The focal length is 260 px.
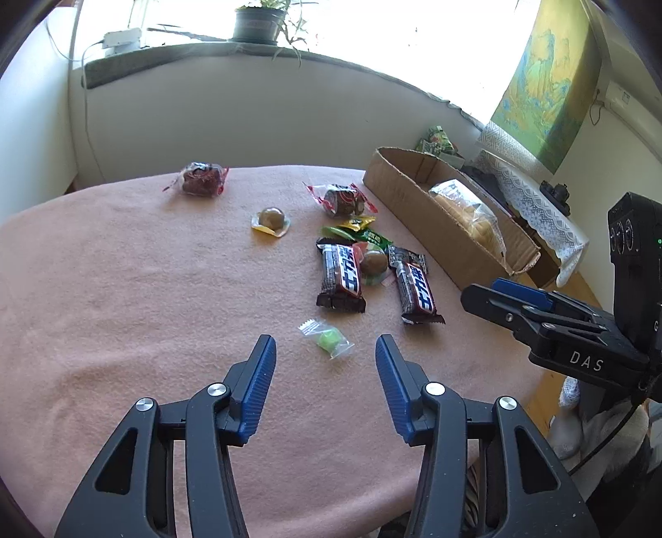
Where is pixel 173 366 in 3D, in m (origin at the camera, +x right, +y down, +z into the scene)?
(-0.102, 0.061, 0.140)

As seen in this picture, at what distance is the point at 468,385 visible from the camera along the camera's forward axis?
0.609 feet

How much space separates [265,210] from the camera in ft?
0.82

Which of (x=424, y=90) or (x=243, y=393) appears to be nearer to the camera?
(x=243, y=393)

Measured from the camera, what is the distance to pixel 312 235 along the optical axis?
264 millimetres

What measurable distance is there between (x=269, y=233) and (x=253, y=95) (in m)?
0.54

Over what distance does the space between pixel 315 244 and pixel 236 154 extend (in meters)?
0.57

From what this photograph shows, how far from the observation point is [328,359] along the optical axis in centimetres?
17.7

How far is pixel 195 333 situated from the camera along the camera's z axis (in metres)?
0.16

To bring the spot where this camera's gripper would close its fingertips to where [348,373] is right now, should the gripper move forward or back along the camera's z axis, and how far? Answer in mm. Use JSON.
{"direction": "forward", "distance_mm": 43}

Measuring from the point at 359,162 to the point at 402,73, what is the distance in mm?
376

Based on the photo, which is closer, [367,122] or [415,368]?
[415,368]

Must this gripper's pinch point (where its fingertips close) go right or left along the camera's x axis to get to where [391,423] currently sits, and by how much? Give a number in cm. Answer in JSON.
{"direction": "right", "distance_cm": 4.6}

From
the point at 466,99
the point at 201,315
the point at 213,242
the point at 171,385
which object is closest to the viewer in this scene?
the point at 171,385

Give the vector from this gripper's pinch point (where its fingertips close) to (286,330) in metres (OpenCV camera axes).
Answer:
(-0.029, 0.007, 0.054)

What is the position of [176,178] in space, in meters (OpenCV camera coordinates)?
(-0.195, -0.125, 0.273)

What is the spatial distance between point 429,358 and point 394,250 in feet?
0.41

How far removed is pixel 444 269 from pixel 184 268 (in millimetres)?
277

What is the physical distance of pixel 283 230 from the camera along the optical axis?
0.839 feet

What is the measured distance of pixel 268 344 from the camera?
0.11 meters

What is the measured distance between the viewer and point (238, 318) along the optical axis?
18.1 centimetres

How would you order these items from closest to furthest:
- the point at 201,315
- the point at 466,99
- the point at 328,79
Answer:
1. the point at 201,315
2. the point at 328,79
3. the point at 466,99

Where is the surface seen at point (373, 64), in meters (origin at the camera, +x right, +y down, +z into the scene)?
(0.143, -0.640, 0.569)

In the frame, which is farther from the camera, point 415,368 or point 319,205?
point 319,205

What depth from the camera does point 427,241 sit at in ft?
0.96

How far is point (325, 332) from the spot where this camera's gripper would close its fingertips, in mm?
49

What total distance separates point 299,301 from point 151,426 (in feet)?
0.52
